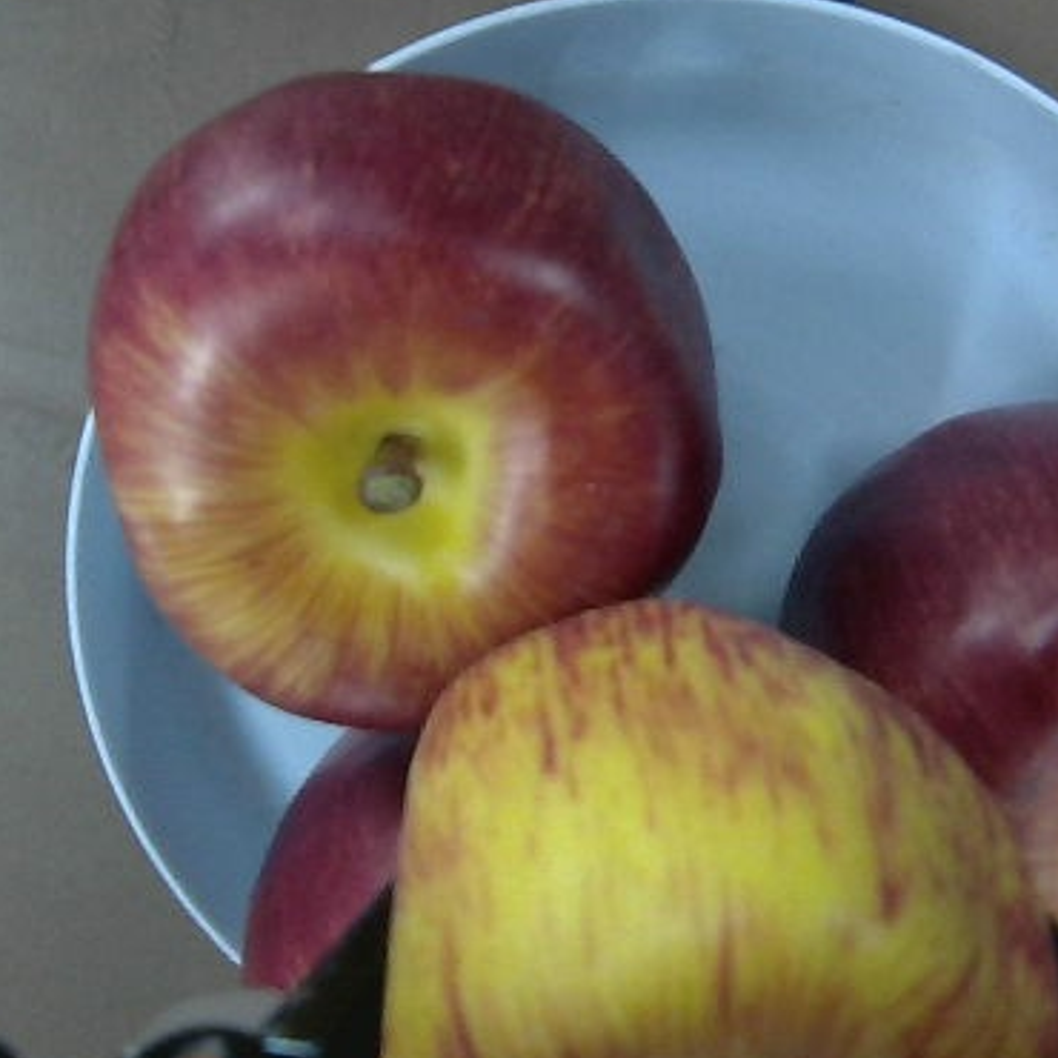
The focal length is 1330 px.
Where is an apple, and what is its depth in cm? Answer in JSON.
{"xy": [713, 873], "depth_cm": 10.2}
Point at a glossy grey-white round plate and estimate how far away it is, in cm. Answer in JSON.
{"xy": [953, 213], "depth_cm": 19.3}
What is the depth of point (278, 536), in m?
0.140
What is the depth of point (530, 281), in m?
0.136
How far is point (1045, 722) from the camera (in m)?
0.150
